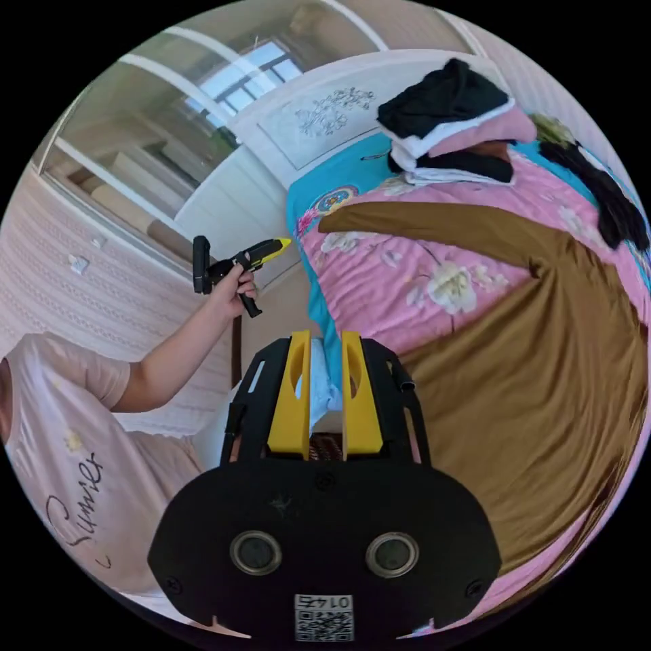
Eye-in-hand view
Operator: How far from the camera would you say the surface at <317, 265> is in cm?
Robot: 40.5 centimetres
Operator: distance from camera to the surface at <272, 295> in cm?
Robot: 133.4 centimetres
Operator: Straight-line distance, the surface at <394, 310> to the surface at <426, 378> in cm?
Robot: 11.0 centimetres
Operator: Between the surface at <317, 265> and the surface at <446, 279>, how far is it in cm?
Robot: 26.7 centimetres
Operator: How far into the scene is the surface at <434, 318>, counting from the camera in cm?
Robot: 23.5 centimetres
Operator: Say the depth of the surface at <446, 279>. (Unit: cm)
Robot: 23.8 centimetres
